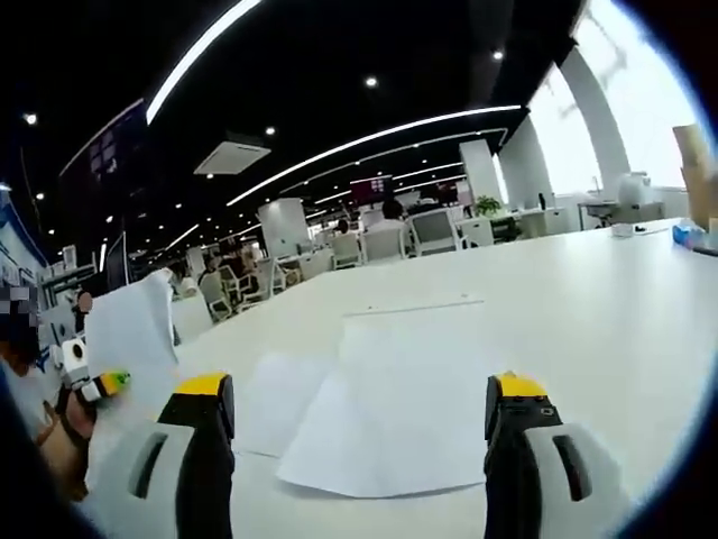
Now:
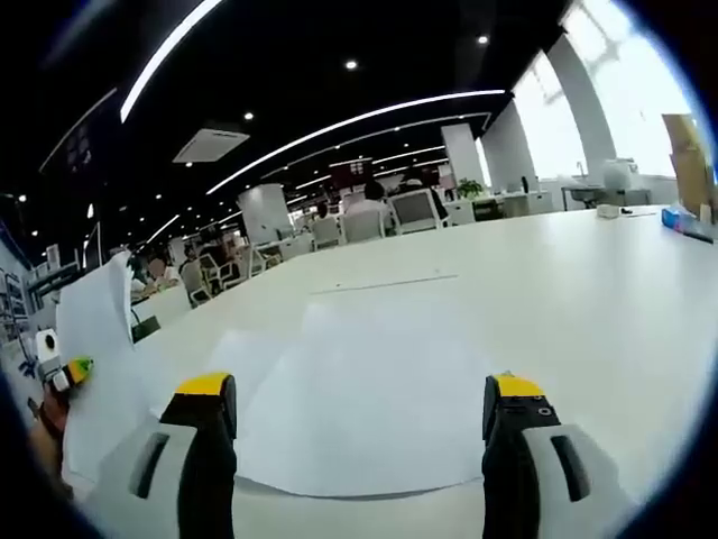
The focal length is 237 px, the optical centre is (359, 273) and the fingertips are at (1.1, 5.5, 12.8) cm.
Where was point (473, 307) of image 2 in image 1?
[499, 330]
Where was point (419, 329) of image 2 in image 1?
[451, 351]
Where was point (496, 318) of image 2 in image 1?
[519, 339]
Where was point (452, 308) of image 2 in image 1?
[480, 331]
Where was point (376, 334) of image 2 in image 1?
[413, 356]
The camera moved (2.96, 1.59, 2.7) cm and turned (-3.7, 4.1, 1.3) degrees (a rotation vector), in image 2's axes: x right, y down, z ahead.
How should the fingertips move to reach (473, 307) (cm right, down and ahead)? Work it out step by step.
Match in image 1: (499, 330)
Lens distortion: too large to triangulate
Depth by eye ≈ 26.8 cm
Right of the camera ≈ 14.2 cm
Down from the camera ≈ 4.2 cm
Offset = (right, down, depth) − fingertips = (14.2, 4.2, 26.8) − (1.1, 5.5, 12.8) = (13.1, -1.3, 14.0) cm
Would closing now pinch that exact spot? no
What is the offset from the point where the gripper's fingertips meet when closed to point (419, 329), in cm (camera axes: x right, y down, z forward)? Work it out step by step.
Match in image 1: (451, 351)
Lens distortion: too large to triangulate
Depth by eye ≈ 25.7 cm
Right of the camera ≈ 6.7 cm
Down from the camera ≈ 6.4 cm
Offset = (right, down, depth) − fingertips = (6.7, 6.4, 25.7) − (1.1, 5.5, 12.8) = (5.6, 0.9, 12.9) cm
Would closing now pinch that exact spot? no
